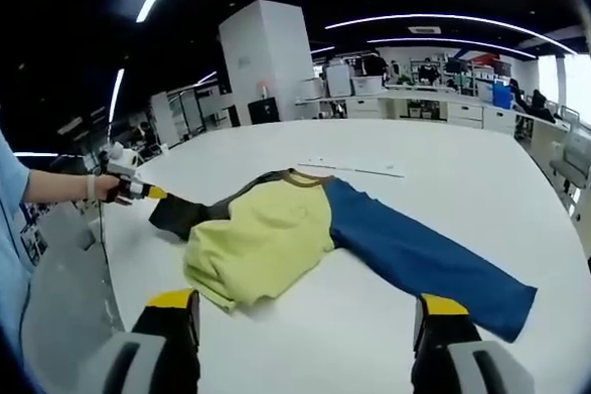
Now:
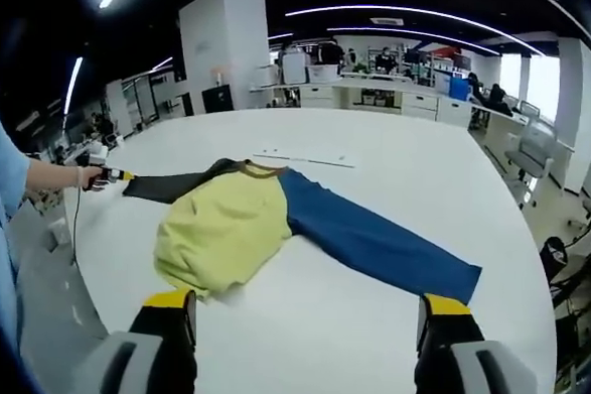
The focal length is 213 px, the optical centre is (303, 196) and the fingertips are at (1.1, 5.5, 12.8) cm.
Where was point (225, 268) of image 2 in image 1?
[256, 279]
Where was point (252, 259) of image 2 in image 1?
[287, 271]
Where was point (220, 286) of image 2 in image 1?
[248, 298]
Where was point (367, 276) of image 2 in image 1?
[411, 295]
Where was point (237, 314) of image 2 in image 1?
[264, 327]
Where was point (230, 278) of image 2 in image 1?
[260, 290]
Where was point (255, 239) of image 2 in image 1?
[293, 250]
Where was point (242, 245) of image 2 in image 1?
[278, 255]
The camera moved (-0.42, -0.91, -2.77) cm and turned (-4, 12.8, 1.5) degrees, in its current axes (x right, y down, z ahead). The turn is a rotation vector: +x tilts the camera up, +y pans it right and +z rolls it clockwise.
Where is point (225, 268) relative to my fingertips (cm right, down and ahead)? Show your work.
Match in image 1: (256, 279)
Lens distortion: too large to triangulate
Depth ~ 26.6 cm
Right of the camera ~ -10.8 cm
Down from the camera ~ 9.9 cm
Offset = (right, down, depth) - fingertips = (-10.8, 9.9, 26.6) - (1.1, 5.5, 12.8) = (-11.9, 4.4, 13.8) cm
Between the fingers? no
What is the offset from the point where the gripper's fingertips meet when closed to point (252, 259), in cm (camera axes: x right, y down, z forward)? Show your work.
Match in image 1: (287, 271)
Lens distortion: too large to triangulate
Depth ~ 29.0 cm
Right of the camera ~ -7.4 cm
Down from the camera ~ 9.1 cm
Offset = (right, down, depth) - fingertips = (-7.4, 9.1, 29.0) - (1.1, 5.5, 12.8) = (-8.5, 3.6, 16.2) cm
Between the fingers? no
